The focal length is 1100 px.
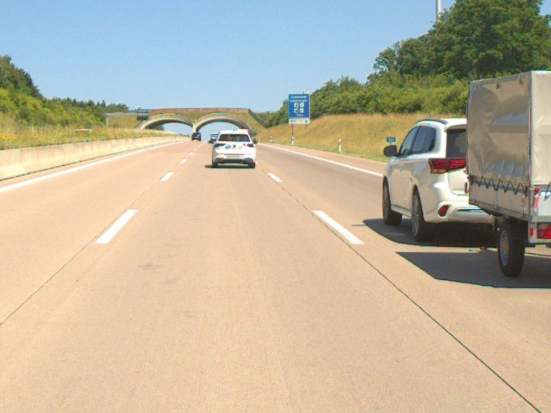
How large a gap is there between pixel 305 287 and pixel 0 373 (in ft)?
14.3

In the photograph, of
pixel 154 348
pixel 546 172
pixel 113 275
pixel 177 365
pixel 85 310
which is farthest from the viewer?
pixel 113 275

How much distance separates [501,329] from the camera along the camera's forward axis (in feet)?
28.4

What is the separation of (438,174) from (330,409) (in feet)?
28.1

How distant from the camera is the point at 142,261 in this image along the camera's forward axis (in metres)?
12.7

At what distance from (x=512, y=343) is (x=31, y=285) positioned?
4816mm

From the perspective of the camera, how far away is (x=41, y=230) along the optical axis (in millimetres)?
16141

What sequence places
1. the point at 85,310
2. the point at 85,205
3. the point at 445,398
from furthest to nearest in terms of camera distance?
the point at 85,205 → the point at 85,310 → the point at 445,398

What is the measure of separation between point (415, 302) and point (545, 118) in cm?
221

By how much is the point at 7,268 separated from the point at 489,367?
6.29 meters

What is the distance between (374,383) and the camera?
6.77 m

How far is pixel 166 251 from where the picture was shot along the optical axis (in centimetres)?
1362

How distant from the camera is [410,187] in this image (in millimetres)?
16472

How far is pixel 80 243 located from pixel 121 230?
201 cm

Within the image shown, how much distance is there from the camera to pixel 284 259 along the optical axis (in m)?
12.9

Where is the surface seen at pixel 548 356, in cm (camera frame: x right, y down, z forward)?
(184, 96, 761)

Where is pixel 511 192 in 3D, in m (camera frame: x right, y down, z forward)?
(2.50, -0.15, 11.84)

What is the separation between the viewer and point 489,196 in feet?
44.4

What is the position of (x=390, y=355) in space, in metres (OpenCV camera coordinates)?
(0.78, 0.95, 7.56)

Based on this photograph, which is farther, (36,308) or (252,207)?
(252,207)

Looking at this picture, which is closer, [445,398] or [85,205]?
[445,398]

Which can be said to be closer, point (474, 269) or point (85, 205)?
point (474, 269)

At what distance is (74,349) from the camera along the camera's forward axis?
24.9 feet
